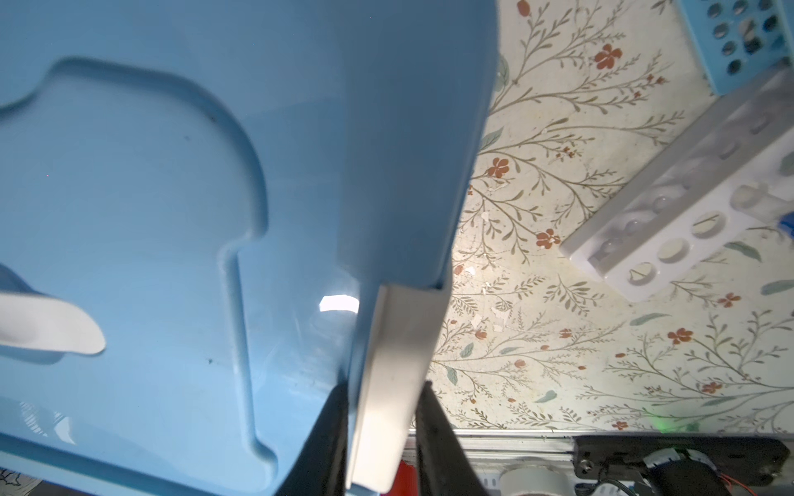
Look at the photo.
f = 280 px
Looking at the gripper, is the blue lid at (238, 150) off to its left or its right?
left
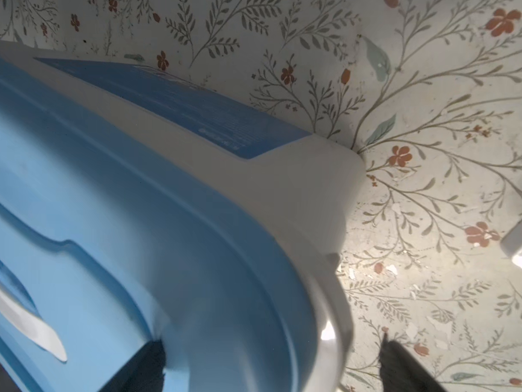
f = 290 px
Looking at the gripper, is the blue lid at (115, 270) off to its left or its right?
left
